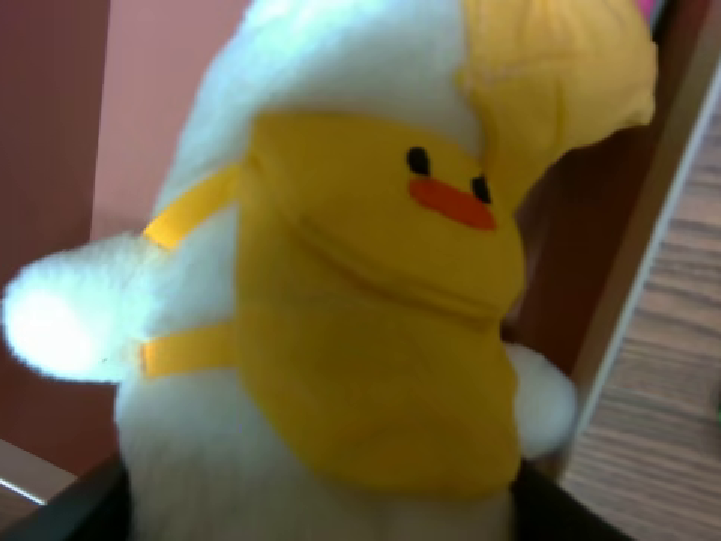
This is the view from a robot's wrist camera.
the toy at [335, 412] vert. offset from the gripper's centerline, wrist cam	up 3 centimeters
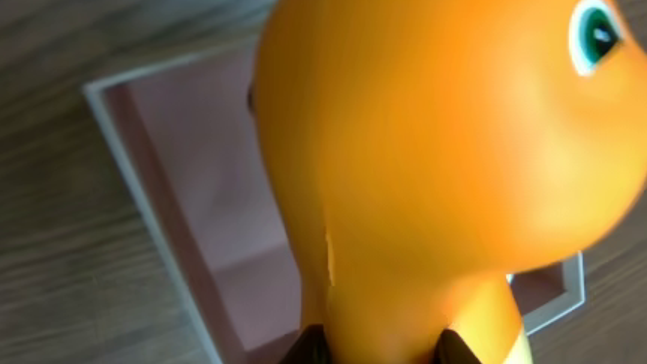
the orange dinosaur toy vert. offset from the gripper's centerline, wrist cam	up 5 centimeters
